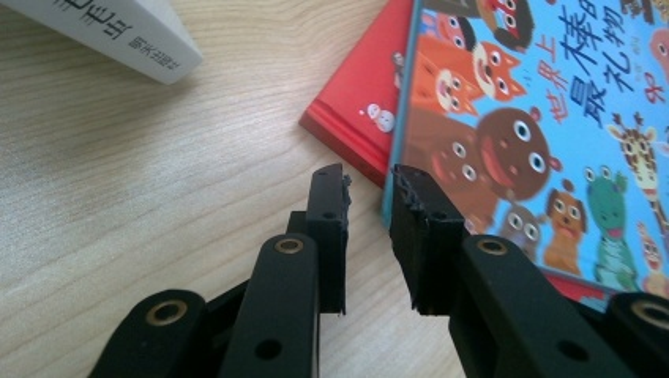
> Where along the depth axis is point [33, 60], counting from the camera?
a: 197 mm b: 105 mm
b
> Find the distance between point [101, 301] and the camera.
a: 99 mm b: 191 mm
a
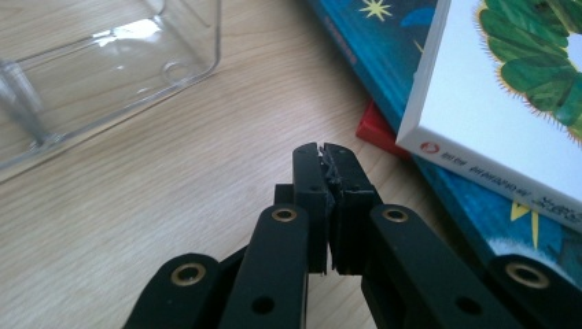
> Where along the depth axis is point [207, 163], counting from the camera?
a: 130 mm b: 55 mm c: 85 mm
a
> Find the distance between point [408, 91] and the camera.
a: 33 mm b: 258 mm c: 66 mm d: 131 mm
d
